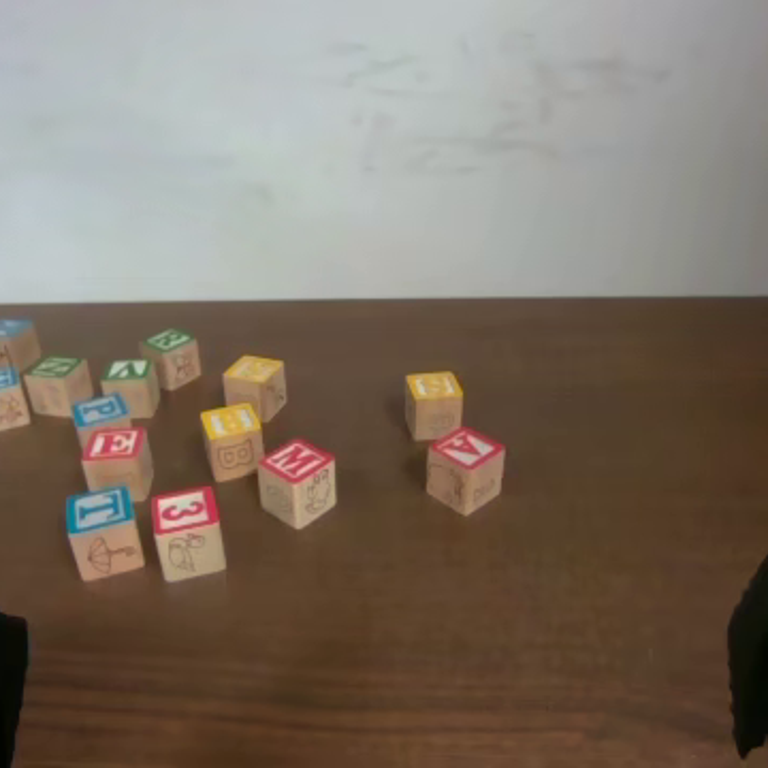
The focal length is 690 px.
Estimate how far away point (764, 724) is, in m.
0.09
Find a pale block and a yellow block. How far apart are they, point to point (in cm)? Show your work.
Pale block: pixel (464, 455), depth ≈ 36.5 cm
Yellow block: pixel (231, 419), depth ≈ 40.2 cm
Offset across the image ≈ 12.9 cm
Depth offset = 40.2 − 36.5 = 3.7 cm
Straight-line distance = √(offset across the image² + depth offset²) = √(12.9² + 3.7²) = 13.4 cm
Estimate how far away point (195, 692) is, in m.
0.28
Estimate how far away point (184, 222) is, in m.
0.60
